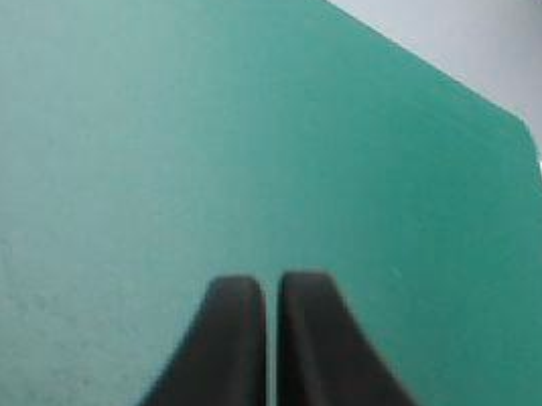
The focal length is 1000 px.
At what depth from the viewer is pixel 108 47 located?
1.598 feet

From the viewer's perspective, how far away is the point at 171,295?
0.482 metres

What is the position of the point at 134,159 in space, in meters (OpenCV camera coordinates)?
(-0.066, -0.021, 0.485)

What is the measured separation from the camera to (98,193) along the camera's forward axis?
0.459m

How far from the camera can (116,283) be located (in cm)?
45.5

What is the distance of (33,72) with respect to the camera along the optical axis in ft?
1.448

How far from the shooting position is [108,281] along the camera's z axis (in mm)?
452

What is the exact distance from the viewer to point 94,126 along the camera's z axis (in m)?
0.467

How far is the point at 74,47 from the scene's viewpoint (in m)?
0.468

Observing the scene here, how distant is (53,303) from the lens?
1.387ft
